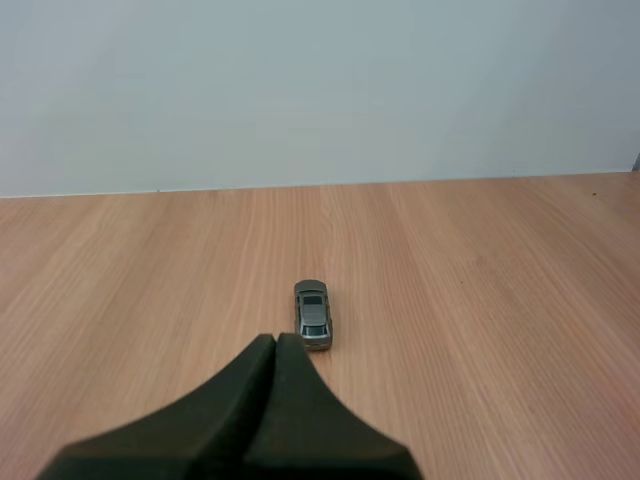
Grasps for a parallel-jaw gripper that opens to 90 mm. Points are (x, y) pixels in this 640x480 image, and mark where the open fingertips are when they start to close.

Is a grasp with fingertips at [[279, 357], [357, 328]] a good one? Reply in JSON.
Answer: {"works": true}

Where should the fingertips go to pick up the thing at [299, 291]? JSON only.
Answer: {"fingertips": [[281, 320], [343, 315]]}

